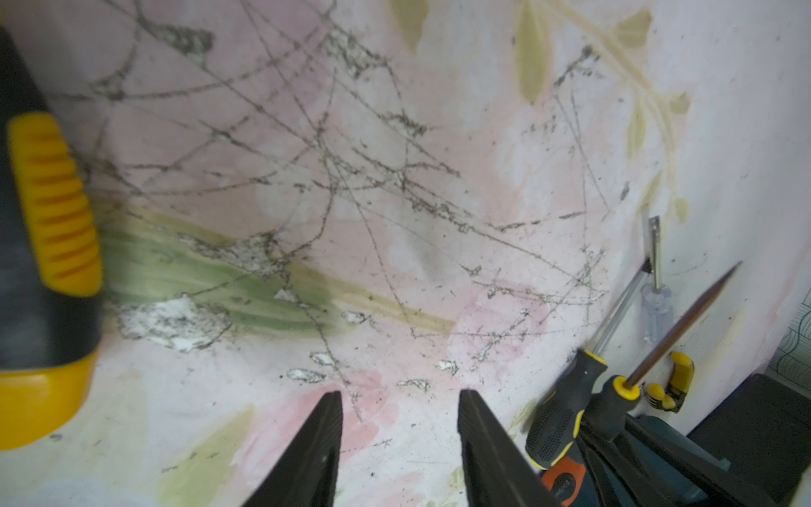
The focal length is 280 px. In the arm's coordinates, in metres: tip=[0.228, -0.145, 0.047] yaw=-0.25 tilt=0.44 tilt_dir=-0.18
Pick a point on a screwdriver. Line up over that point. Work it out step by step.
Screwdriver: at (556, 423)
Where the gripper would land: (368, 341)
Offset right in the image: about 0.129 m
Offset up in the image: about -0.108 m
Image right, in the arm's axes = (cos(yaw), sin(yaw)) = (cos(-0.25), sin(-0.25)) = (0.969, -0.247)
Image up, in the arm's axes = (-sin(yaw), cos(yaw)) = (0.247, 0.969)
Move = offset right * image right + offset up * image up = 0.129 * (0.969, -0.247) + (-0.108) * (0.247, 0.969) = (0.098, -0.137) m
New position = tip + move = (0.228, -0.145) + (0.098, -0.137) = (0.326, -0.282) m
Distance to move = sqrt(0.098^2 + (-0.137)^2) = 0.168 m
Lined up before the move (within 0.02 m)? 0.168 >= 0.02, so no
